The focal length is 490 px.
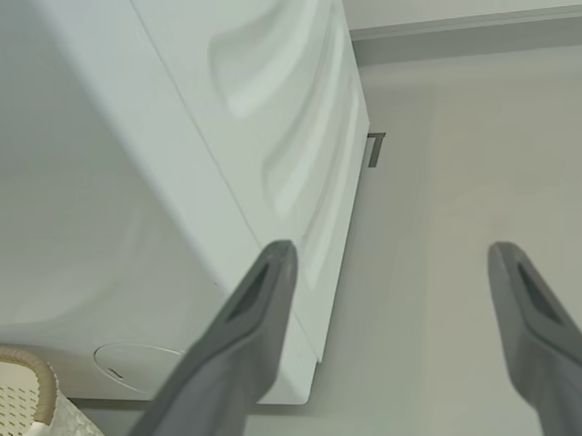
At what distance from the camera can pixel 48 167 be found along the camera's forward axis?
0.268m

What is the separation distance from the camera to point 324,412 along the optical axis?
462mm

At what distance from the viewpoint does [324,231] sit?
1.755 feet

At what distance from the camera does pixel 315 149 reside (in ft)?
1.689

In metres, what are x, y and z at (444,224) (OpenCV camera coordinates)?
(0.191, 0.009, 0.604)

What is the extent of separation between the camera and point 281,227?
410 mm

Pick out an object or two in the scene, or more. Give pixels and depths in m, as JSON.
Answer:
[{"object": "washing machine", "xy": [183, 53], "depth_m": 0.294}]

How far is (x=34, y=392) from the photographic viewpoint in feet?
1.468

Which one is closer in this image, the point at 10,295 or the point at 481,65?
the point at 10,295

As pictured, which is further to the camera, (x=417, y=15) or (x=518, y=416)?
(x=417, y=15)

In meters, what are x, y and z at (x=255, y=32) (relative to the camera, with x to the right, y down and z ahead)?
(-0.027, -0.139, 0.391)

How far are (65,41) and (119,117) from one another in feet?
0.122

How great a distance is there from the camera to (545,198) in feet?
1.910

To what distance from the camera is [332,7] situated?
61.4 cm

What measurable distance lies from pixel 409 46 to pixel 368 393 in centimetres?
82.9

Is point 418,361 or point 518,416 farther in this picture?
point 418,361

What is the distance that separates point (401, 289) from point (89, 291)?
32.4 centimetres

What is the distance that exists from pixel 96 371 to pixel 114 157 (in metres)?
0.276
